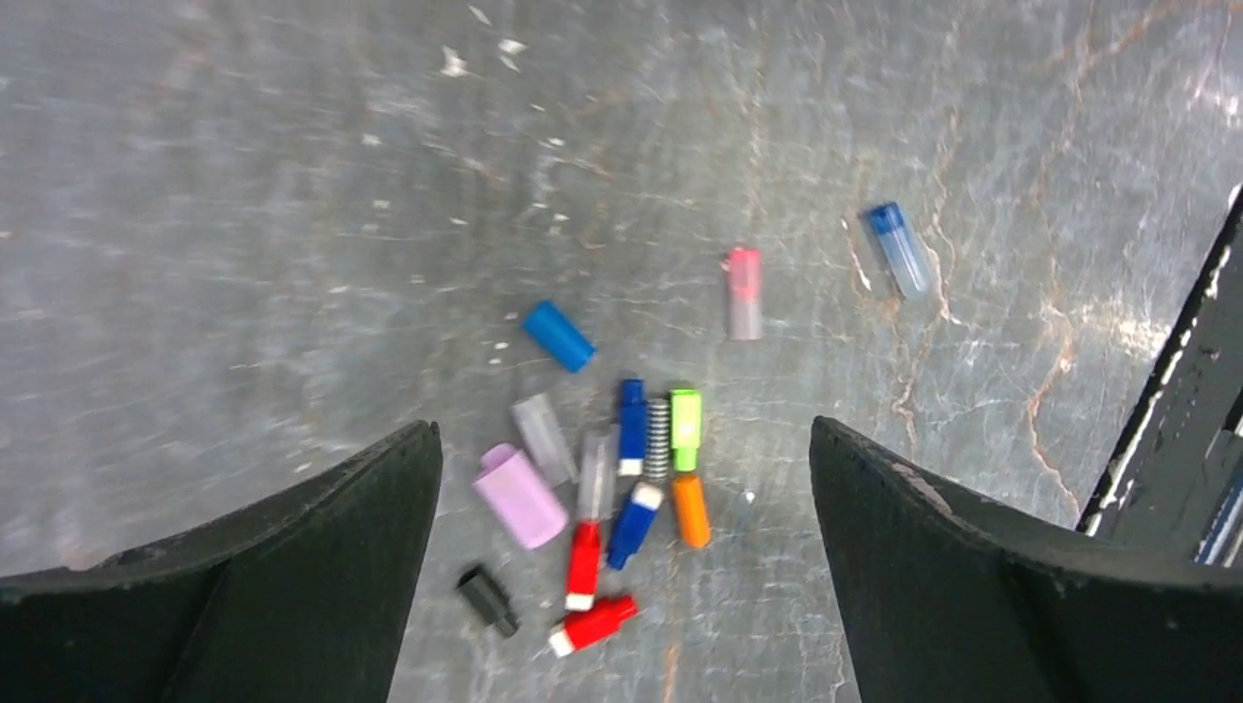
Euclidean distance the lilac cap near (510,486) to the blue cap near (546,325) (centimeters): 6.9
the lilac cap near (510,486) longest dimension (centimeters): 4.7
width of the lilac cap near (510,486) in scene (centimeters): 2.3
depth to the black cap near (485,593) (centimeters): 28.0
the blue cap near (546,325) distance to camera (centimeters): 26.3
